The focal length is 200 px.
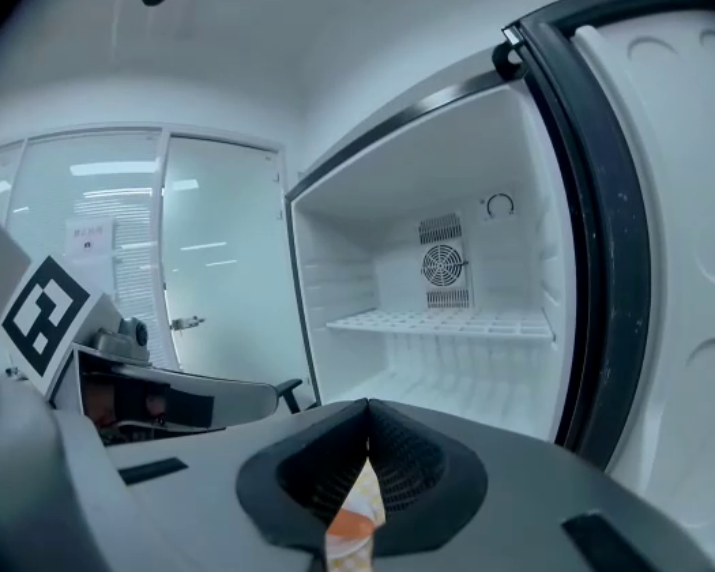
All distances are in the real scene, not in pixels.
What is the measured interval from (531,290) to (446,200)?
0.23 metres

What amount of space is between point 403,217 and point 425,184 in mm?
119

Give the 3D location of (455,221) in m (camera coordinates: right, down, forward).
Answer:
(0.184, -0.126, 0.362)

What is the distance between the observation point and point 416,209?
0.42m

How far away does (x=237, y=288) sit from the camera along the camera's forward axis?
1.33 m

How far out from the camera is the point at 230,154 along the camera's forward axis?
131.6cm

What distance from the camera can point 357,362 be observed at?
0.44 meters

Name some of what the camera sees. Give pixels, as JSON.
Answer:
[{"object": "orange carrot", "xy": [346, 516]}]

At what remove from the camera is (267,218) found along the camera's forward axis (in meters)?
1.52

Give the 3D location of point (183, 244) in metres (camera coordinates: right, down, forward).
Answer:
(-1.101, -0.277, 1.102)

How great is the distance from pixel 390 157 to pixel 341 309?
0.944 ft

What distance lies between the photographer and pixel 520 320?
0.21 meters

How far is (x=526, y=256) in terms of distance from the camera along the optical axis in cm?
27.8

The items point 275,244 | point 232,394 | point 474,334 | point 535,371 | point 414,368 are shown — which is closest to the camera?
point 232,394

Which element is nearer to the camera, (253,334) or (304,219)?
(304,219)

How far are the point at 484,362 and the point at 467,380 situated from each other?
0.05 meters

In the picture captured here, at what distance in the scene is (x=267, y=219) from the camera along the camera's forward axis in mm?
1516

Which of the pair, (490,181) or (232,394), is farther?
(490,181)
